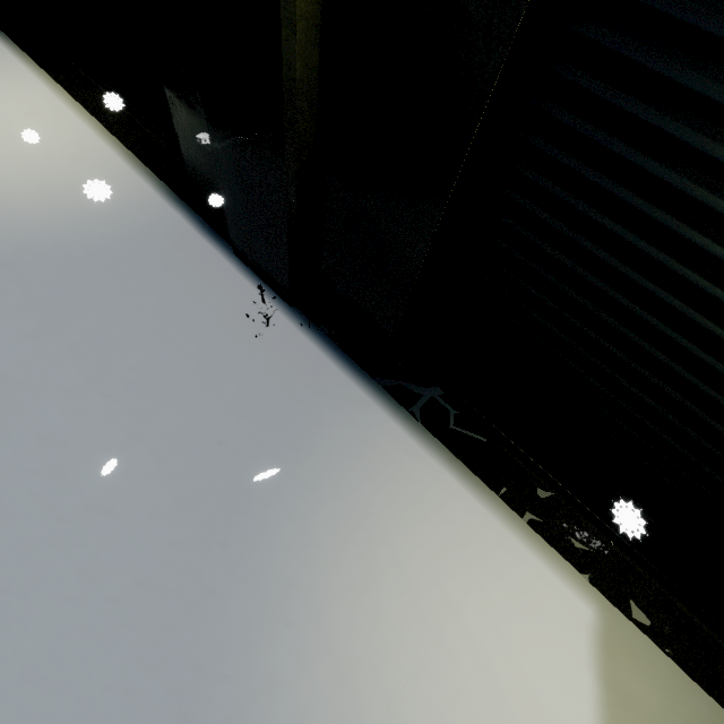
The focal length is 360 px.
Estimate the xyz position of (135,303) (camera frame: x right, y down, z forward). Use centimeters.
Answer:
(-207, -53, 331)

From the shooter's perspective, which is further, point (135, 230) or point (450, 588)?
point (135, 230)

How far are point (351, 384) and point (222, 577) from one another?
67.0 inches

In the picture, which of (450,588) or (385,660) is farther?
(450,588)

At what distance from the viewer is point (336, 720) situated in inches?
83.5

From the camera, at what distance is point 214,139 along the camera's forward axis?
2.75 m

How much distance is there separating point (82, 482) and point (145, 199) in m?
3.04

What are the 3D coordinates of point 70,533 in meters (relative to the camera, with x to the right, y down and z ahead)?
(-1.91, 1.12, 2.37)

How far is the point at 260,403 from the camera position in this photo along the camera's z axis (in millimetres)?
3006

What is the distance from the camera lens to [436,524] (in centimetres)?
275

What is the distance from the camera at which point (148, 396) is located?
2.90 metres

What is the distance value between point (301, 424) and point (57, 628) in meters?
1.88

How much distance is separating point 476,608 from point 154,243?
14.0ft

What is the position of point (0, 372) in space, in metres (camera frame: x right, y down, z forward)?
(-2.81, 0.08, 2.81)

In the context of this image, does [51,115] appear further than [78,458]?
Yes

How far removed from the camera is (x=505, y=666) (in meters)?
2.37

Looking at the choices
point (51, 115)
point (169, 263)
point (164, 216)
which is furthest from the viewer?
point (51, 115)

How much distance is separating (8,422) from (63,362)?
0.55 m

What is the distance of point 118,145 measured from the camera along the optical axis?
4352 millimetres

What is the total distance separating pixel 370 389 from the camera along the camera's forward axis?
3.23m

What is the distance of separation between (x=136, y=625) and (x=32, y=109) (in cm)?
587

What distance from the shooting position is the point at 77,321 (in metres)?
3.13

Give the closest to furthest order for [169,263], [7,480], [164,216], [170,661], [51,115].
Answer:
[170,661] → [7,480] → [169,263] → [164,216] → [51,115]
